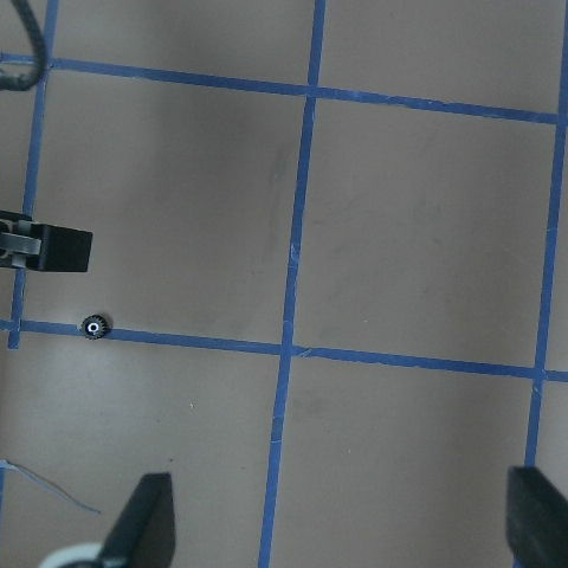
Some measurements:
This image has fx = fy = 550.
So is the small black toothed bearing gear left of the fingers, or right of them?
Left

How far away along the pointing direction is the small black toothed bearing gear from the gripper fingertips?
About 0.330 m

